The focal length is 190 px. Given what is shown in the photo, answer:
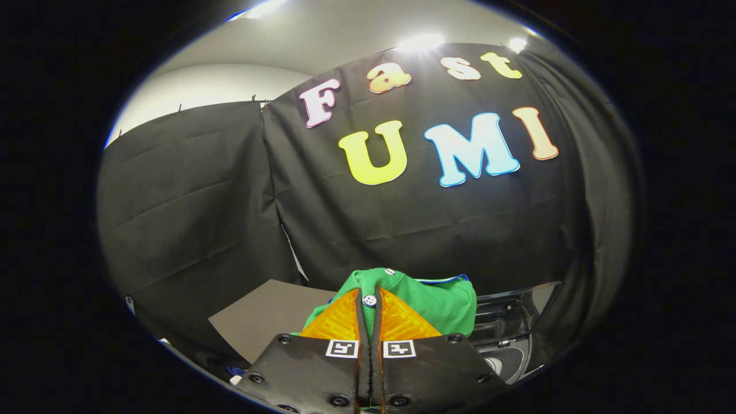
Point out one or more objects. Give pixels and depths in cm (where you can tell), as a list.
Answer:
- flat grey board (264, 316): 33.5 cm
- garment (443, 301)
- white button (369, 300): 11.4 cm

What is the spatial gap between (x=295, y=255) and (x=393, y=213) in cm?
63.7

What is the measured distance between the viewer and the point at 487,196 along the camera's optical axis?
2.209 ft

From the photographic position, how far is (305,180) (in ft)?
3.10

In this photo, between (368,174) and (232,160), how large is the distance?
75.8 centimetres

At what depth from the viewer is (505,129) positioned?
1.863 ft

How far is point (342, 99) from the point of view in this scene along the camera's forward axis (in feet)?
2.69

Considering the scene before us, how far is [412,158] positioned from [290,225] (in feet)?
2.48

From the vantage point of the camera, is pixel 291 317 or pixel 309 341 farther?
pixel 291 317

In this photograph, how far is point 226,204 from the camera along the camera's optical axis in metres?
0.73

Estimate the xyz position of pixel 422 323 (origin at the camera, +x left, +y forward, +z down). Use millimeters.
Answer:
(-27, 85, 68)

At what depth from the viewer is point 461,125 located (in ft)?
2.13

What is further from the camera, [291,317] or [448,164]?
[448,164]

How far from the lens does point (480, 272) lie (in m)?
0.74

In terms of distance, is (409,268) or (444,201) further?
(409,268)

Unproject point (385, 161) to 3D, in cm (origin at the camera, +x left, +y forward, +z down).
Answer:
(-5.4, 82.8, -28.1)

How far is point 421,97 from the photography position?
0.69m

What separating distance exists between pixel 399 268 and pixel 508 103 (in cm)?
105.9
